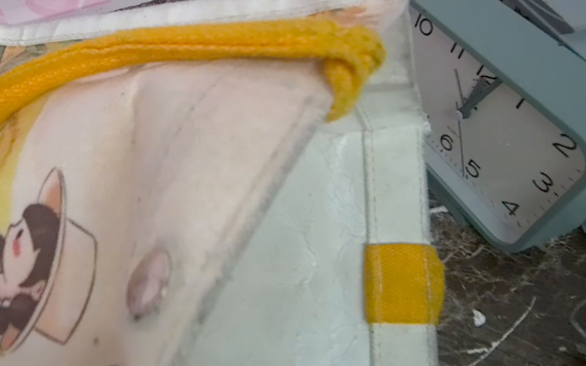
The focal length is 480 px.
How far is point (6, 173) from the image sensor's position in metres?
0.13

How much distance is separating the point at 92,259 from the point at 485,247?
306 millimetres

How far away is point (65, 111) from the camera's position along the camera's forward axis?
0.14m

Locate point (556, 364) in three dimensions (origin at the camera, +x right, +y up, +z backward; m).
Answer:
(0.132, -0.088, -0.337)

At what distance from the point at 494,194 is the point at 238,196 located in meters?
0.28

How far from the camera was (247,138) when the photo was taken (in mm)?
104

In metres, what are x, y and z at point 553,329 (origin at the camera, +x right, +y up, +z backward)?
(0.135, -0.074, -0.347)

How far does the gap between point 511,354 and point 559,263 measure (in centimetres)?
6.7

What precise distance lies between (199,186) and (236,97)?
0.03 meters

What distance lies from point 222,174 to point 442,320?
0.881 ft

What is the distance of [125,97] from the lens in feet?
0.43

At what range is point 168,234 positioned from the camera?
0.306ft

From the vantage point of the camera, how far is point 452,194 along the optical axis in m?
0.37

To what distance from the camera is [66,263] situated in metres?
0.11

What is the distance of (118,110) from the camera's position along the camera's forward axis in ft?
0.43

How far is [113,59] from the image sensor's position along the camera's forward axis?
13.9cm

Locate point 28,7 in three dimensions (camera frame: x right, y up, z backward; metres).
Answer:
(-0.286, 0.181, -0.461)
